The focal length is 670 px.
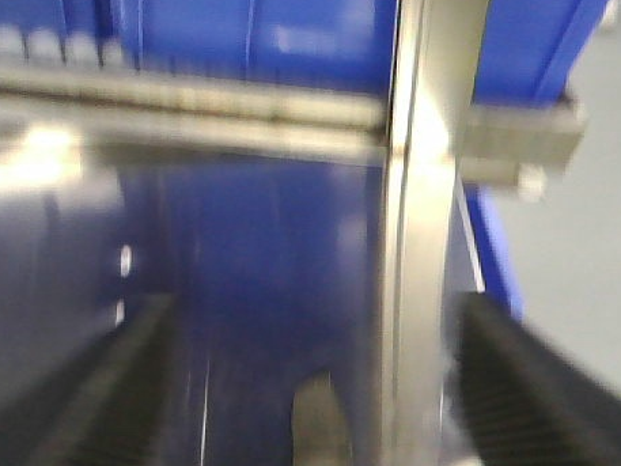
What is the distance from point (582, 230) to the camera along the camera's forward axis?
5.667 ft

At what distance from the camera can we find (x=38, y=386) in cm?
9.2

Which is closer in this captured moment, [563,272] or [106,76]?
[106,76]

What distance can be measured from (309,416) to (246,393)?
0.042m

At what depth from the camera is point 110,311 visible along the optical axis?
491mm

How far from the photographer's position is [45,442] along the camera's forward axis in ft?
0.255

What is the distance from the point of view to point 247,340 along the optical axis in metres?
0.446

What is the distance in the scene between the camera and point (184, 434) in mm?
393

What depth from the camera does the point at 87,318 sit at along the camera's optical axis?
486mm

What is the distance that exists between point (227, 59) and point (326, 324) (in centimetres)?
30.3

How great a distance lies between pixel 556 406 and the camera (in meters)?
0.085

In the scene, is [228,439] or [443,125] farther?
[443,125]

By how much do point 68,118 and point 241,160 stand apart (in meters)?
0.158

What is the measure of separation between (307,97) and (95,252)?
24.0cm

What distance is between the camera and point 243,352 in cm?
43.4

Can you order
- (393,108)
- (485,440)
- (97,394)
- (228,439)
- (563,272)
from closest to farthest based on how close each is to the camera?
(97,394)
(485,440)
(228,439)
(393,108)
(563,272)

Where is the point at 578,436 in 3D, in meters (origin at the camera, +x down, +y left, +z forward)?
(0.023, -0.030, 0.079)

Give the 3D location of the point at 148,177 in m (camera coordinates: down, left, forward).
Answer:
(-0.050, 0.143, 0.591)

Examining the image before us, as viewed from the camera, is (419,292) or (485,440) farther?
(419,292)

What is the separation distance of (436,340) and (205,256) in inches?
7.38

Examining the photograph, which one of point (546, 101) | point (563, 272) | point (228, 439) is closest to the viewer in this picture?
point (228, 439)

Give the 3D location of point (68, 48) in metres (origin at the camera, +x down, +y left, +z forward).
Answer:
(-0.187, 0.244, 0.666)

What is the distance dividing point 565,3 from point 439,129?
0.172m
